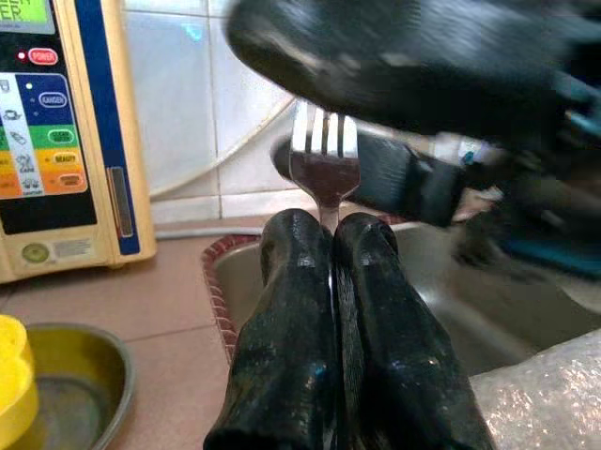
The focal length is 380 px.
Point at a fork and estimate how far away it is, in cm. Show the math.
Position in the image: (324, 166)
Edges: (290, 167), (359, 167)
Apparent size = 359 − 290 = 69 px
Real size ≈ 2.3 cm
Distance from the camera = focal length × real size ÷ apparent size = 380 × 2.3 ÷ 69 = 12.7 cm
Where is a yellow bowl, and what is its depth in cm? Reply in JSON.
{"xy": [20, 403], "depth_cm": 17.2}
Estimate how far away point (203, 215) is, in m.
0.551
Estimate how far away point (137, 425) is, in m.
0.225
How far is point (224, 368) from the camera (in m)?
0.271
